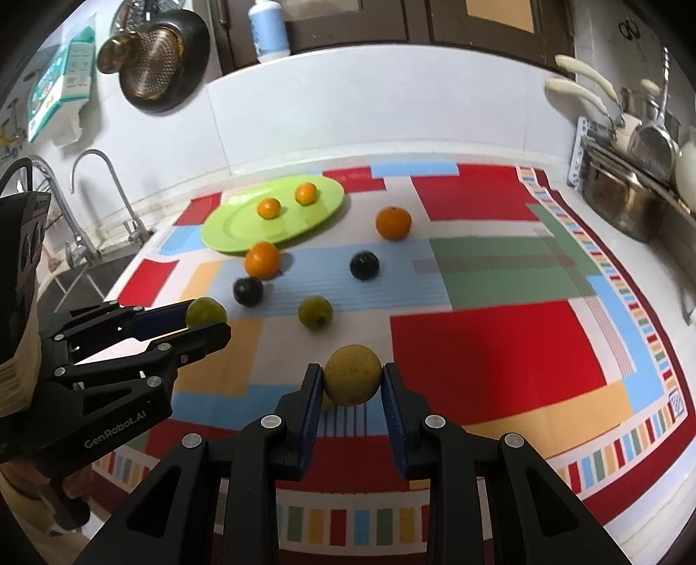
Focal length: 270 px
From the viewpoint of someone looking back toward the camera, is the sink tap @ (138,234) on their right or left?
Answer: Right
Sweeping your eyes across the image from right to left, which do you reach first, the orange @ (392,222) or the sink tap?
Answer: The orange
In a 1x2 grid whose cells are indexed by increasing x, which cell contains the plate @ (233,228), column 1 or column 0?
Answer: Column 0
